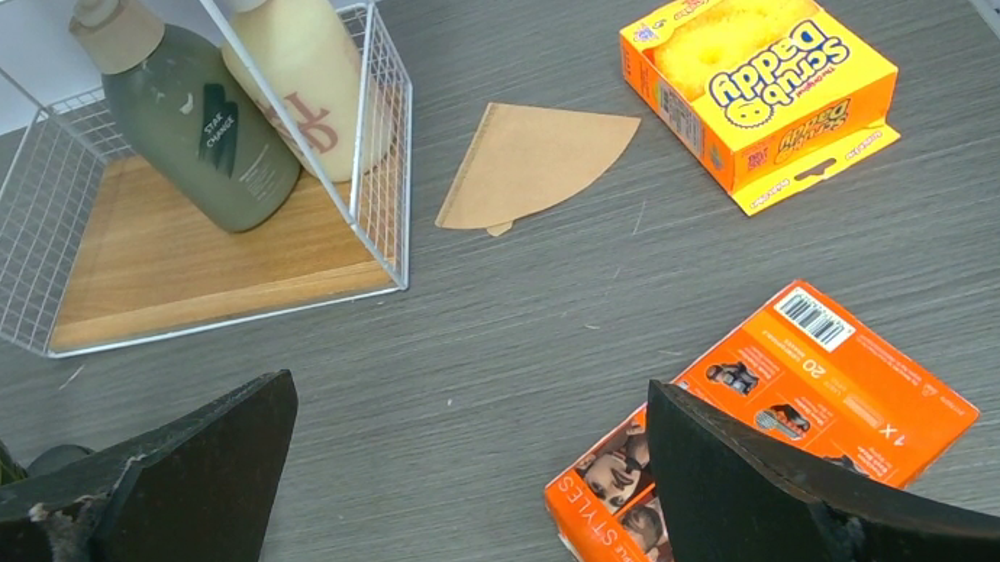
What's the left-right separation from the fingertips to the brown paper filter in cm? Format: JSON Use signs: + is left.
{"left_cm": -4.6}
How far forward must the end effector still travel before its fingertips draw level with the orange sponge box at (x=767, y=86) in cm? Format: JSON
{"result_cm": 25.7}
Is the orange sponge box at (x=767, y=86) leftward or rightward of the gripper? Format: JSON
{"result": "right"}
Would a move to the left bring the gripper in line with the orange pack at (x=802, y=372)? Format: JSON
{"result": false}
